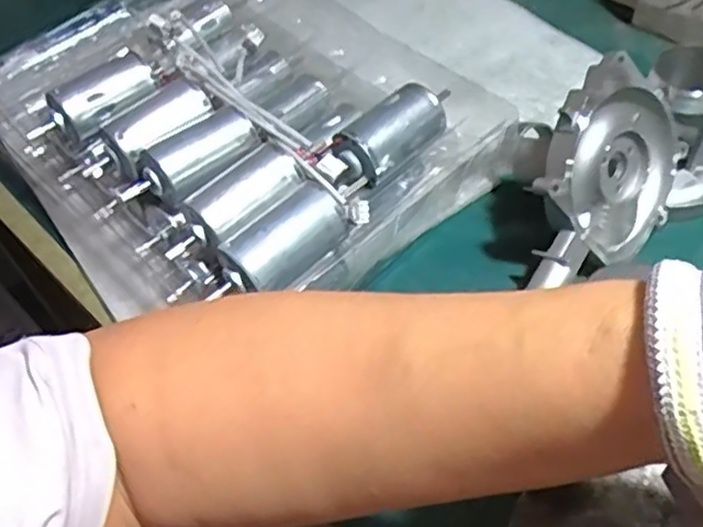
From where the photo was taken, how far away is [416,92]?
43.6cm

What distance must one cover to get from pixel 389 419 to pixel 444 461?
2.0 cm

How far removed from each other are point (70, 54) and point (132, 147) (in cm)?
14.9

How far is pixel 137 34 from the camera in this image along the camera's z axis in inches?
21.73

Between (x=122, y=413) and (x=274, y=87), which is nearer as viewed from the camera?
(x=122, y=413)

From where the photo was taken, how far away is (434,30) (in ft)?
1.98

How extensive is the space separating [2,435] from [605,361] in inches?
6.74

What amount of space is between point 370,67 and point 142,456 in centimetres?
37.5

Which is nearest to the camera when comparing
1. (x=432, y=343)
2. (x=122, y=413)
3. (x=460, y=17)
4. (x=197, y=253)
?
(x=432, y=343)

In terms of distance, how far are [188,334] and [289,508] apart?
0.07 m

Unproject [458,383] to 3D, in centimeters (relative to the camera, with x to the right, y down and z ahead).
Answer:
(2.8, 3.1, 17.4)

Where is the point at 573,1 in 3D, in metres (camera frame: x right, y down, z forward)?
(0.211, -0.248, 0.632)

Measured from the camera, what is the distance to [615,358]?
0.15m

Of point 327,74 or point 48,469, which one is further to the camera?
point 327,74

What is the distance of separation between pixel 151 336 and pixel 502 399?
0.401 feet

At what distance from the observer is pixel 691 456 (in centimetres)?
14.6

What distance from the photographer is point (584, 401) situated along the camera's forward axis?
159 millimetres

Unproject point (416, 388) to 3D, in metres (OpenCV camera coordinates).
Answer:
(0.018, 0.034, 0.181)

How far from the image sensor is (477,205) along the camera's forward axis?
494 mm

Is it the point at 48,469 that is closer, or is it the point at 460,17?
the point at 48,469

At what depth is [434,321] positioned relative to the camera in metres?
0.18

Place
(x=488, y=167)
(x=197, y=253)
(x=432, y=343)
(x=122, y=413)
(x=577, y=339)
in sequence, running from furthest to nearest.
1. (x=488, y=167)
2. (x=197, y=253)
3. (x=122, y=413)
4. (x=432, y=343)
5. (x=577, y=339)

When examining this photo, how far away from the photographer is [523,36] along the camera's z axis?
1.979 feet
